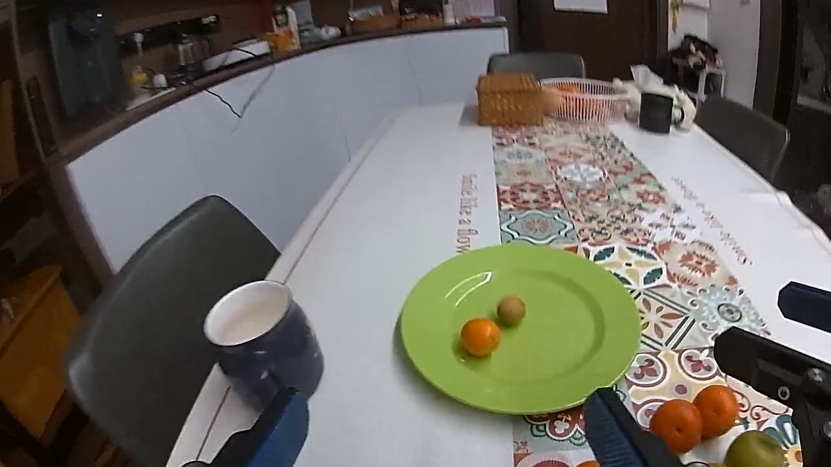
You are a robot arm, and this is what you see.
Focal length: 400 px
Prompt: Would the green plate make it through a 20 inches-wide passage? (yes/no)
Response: Yes

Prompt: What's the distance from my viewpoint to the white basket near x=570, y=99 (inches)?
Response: Around 34.8 inches

